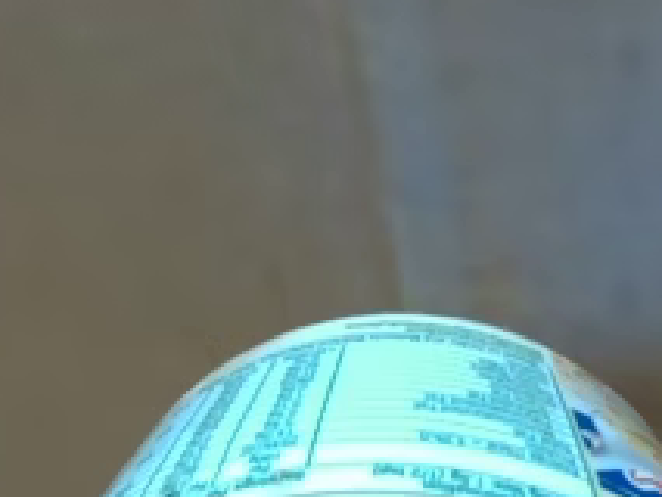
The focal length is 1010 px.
Who's closer to the camera, pixel (635, 104) or pixel (592, 455)? Answer: pixel (592, 455)
Who's closer to the camera, pixel (299, 427) or pixel (355, 85)? Answer: pixel (299, 427)
Who's closer to the camera, pixel (620, 436) or pixel (598, 97)? Answer: pixel (620, 436)
